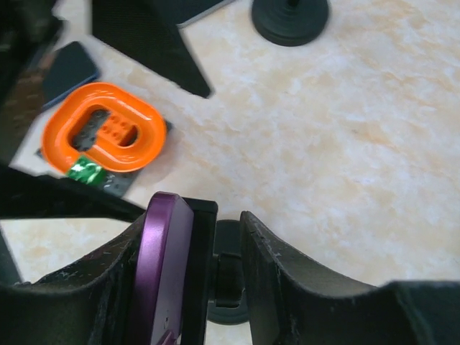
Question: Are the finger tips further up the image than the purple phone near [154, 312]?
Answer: yes

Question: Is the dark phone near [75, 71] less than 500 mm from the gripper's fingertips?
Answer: yes

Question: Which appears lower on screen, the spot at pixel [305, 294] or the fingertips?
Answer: the spot at pixel [305, 294]

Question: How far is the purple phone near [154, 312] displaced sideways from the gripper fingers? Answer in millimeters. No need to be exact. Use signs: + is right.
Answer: -11

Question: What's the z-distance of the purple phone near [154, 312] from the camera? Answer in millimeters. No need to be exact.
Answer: 84

